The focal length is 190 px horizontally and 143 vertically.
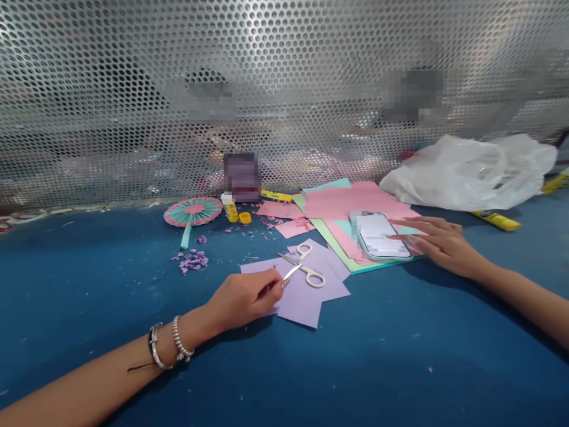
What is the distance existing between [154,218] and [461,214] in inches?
28.74

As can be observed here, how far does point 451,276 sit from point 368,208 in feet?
0.72

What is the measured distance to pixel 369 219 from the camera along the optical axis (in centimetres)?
41.5

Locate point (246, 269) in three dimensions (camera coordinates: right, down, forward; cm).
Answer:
(-6.7, 12.9, 32.1)

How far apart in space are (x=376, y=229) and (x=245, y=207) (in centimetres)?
30.8

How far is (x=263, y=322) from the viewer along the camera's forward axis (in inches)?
9.85

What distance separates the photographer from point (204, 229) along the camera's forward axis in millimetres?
409

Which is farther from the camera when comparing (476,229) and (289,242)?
(476,229)

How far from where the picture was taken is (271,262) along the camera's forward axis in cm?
33.3

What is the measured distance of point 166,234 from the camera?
0.40 metres

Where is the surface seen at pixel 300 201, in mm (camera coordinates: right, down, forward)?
(41, -41, 497)

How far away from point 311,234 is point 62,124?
861mm

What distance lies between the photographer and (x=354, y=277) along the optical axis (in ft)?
1.02

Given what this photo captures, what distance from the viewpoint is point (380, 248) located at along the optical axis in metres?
0.35

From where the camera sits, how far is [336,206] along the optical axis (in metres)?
0.47

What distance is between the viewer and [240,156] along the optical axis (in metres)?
0.47

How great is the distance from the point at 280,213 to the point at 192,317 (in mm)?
311

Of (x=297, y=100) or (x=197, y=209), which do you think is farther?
(x=297, y=100)

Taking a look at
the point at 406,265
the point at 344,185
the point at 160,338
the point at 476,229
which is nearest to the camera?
the point at 160,338

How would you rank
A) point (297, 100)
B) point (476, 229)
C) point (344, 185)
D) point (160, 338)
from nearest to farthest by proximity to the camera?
point (160, 338), point (476, 229), point (344, 185), point (297, 100)

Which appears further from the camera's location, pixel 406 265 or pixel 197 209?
pixel 197 209

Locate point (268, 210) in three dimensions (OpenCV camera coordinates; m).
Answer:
(-0.042, -0.009, 0.469)

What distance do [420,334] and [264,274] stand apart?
0.710 ft
